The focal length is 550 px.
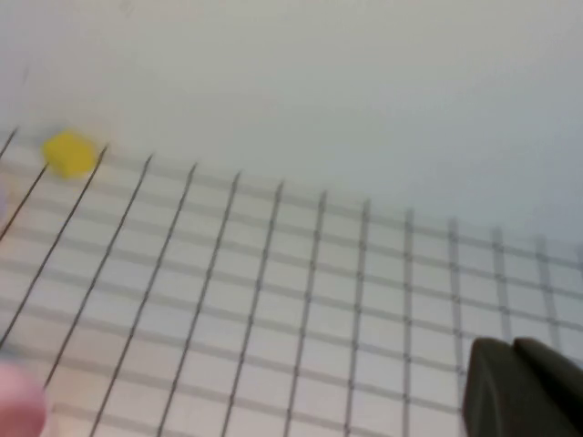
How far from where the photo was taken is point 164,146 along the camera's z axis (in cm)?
58.7

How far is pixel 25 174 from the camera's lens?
551 mm

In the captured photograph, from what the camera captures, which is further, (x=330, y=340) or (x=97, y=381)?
(x=330, y=340)

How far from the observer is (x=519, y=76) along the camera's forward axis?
18.08 inches

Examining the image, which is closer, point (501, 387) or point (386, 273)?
point (501, 387)

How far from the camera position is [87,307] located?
482 mm

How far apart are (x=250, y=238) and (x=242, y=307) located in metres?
0.076

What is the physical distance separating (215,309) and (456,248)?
0.264 m

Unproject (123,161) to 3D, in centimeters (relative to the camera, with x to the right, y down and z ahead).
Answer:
(-16.9, -6.7, 58.0)

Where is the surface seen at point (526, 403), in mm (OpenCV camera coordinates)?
(38, 28, 87)

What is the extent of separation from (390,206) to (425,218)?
0.041 m

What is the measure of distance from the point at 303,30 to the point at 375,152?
0.145m

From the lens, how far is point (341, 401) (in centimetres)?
47.0

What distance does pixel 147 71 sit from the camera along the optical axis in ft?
1.697

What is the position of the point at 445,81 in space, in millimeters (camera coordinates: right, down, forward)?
(138, -123, 474)

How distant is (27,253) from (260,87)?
0.261m

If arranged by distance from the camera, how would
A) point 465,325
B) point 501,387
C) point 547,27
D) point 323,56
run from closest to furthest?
point 501,387, point 547,27, point 323,56, point 465,325

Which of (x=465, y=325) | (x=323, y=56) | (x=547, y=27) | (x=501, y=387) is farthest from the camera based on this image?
(x=465, y=325)

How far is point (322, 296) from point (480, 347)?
1.372 feet

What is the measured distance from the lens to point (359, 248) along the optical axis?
56.4 cm

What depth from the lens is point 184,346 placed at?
18.72 inches

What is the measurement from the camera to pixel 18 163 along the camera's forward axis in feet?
1.830

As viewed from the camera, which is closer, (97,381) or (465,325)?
(97,381)
